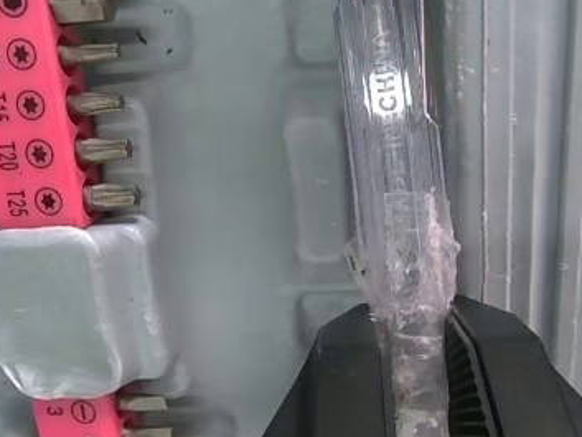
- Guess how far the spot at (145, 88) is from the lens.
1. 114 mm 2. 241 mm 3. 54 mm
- 1.
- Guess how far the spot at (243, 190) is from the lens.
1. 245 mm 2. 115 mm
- 2.
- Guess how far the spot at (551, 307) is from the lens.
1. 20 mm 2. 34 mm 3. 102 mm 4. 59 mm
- 3.
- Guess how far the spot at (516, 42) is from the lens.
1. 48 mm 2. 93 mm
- 2.
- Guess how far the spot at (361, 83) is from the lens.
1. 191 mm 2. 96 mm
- 2.
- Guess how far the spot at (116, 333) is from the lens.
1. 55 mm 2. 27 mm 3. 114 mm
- 3.
